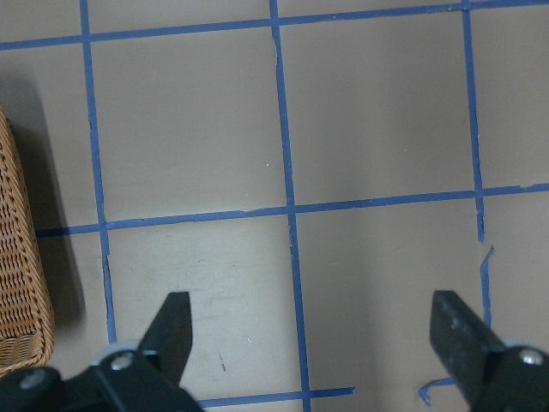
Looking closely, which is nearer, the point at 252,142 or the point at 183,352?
the point at 183,352

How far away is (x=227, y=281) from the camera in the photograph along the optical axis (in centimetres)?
51.4

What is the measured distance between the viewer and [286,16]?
1.660 ft

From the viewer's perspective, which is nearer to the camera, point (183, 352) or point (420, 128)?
point (183, 352)

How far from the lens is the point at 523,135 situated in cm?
51.0

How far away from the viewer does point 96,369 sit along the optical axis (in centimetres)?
9.6

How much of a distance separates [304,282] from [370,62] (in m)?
0.293

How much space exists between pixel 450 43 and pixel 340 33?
141mm

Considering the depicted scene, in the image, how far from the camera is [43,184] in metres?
0.509

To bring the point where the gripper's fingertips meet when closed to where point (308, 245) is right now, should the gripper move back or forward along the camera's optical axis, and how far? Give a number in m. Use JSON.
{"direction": "forward", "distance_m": 0.354}

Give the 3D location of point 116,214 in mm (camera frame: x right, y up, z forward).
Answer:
(-210, -12, 511)

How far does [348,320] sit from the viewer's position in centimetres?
51.6

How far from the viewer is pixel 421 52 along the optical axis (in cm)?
50.7

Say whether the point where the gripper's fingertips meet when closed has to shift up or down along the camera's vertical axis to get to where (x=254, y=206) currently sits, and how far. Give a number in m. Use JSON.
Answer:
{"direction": "up", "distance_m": 0.036}

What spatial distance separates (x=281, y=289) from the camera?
1.687ft

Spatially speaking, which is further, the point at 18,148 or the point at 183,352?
the point at 18,148

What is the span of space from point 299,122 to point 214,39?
149 mm

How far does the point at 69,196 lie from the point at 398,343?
18.17 inches

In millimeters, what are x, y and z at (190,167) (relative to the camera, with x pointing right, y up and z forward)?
(-115, 47, 510)

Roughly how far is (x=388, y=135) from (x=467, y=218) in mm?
148

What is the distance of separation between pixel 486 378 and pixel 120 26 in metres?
0.548

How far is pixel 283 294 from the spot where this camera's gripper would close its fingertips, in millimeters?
363

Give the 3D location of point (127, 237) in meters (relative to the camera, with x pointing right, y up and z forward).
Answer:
(-0.196, -0.042, 0.511)

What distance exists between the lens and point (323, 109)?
0.509 meters

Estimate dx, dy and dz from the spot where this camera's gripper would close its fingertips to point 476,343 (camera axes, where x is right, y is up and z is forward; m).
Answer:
(0.042, 0.000, -0.050)
